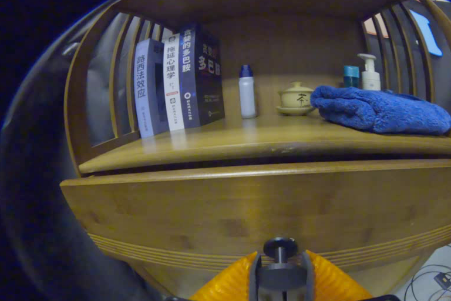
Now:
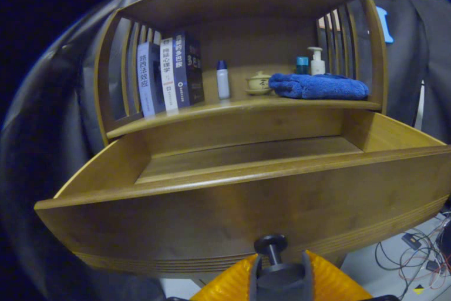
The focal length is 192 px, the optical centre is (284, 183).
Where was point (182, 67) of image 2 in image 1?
[191, 72]
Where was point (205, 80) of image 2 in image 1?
[225, 91]
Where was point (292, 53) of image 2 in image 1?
[337, 62]
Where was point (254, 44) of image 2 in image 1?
[288, 48]
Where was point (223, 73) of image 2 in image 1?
[247, 82]
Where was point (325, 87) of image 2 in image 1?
[409, 115]
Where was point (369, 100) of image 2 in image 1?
out of view
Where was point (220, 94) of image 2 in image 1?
[243, 111]
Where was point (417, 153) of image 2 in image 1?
moved
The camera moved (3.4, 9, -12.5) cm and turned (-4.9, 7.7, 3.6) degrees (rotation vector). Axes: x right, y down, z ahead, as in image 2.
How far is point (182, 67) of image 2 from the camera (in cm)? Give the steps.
In image 1: (191, 72)
Lens distortion: too large to triangulate
Estimated depth ≈ 34.3 cm
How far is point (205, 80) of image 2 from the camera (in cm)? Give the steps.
In image 1: (225, 91)
Lens distortion: too large to triangulate
Estimated depth ≈ 50.4 cm
